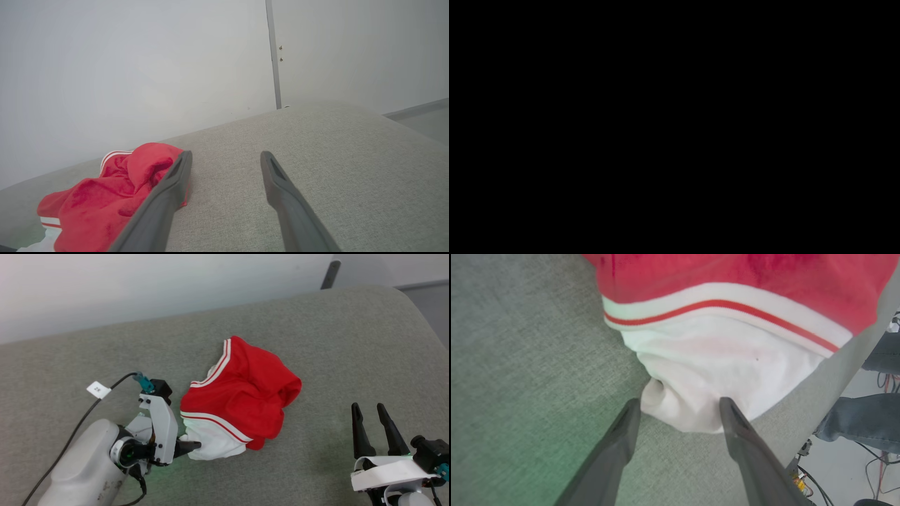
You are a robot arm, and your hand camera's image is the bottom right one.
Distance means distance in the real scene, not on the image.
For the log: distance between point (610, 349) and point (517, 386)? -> Taking depth into account, point (610, 349) and point (517, 386) are 48 mm apart.
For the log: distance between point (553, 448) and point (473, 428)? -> Taking depth into account, point (553, 448) and point (473, 428) are 36 mm apart.
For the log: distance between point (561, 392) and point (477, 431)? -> Taking depth into account, point (561, 392) and point (477, 431) are 40 mm apart.
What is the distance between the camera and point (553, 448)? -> The camera depth at point (553, 448) is 107 mm.
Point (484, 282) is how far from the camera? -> The z-distance from the camera to point (484, 282) is 85 mm.
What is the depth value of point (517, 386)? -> The distance between the lens and point (517, 386) is 97 mm.
